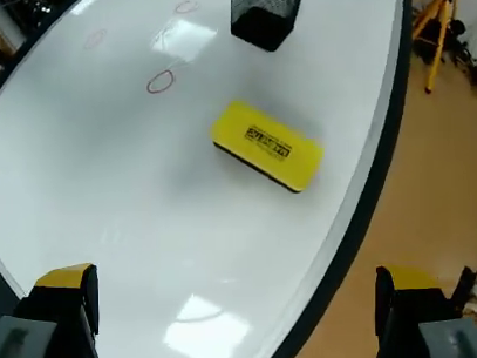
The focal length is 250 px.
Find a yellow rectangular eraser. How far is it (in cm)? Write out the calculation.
Location: (258, 140)
Opposite edges: (219, 117), (314, 173)
Apparent size = √((314 − 219)² + (173 − 117)²) = 110 px
Actual size ≈ 10.9 cm
Distance from the camera = focal length × actual size / apparent size = 250 × 10.9 / 110 = 24.8 cm
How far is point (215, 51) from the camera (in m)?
0.30
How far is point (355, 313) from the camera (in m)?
0.89
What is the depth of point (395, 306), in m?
0.06
